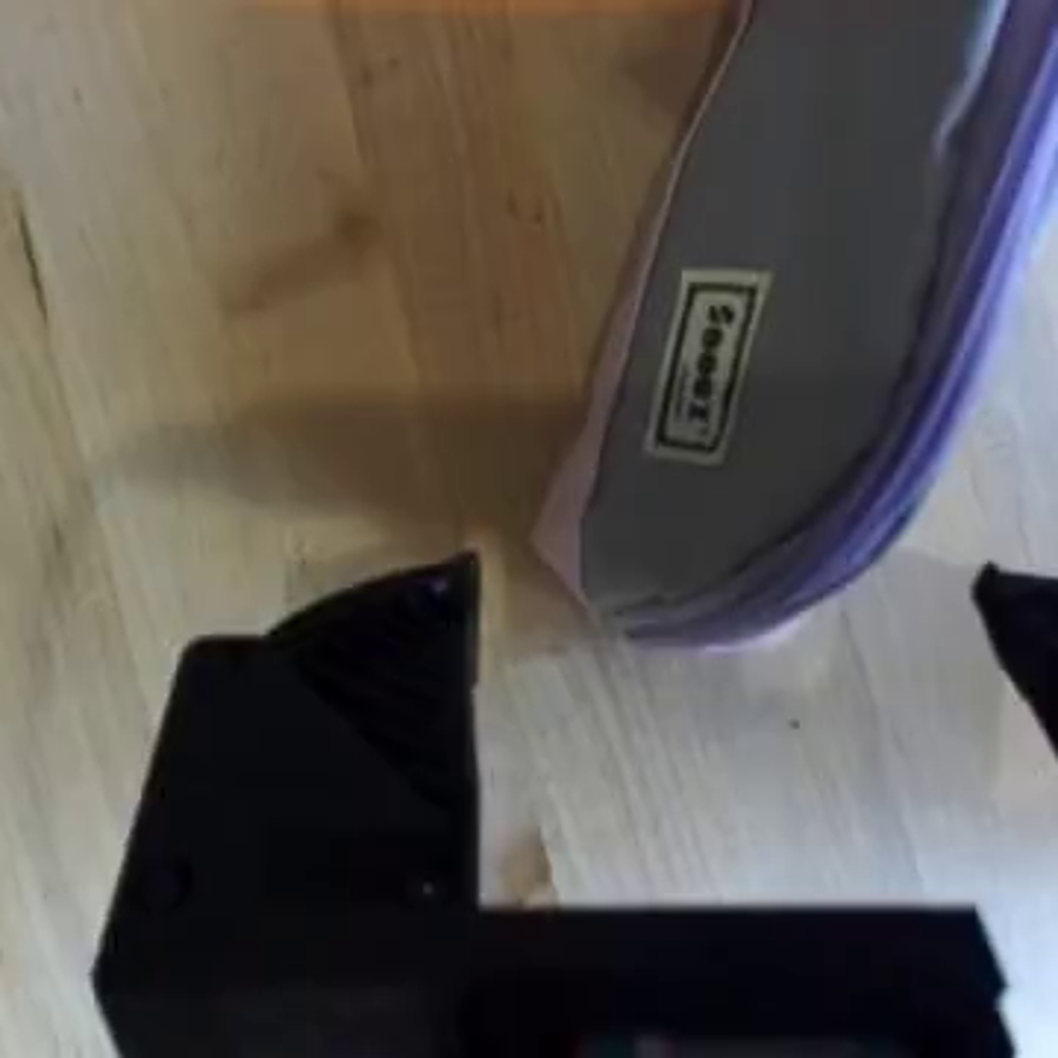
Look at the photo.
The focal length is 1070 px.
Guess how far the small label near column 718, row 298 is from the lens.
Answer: 22.5 cm, roughly.
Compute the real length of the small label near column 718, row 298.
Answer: It's 4.1 cm long.
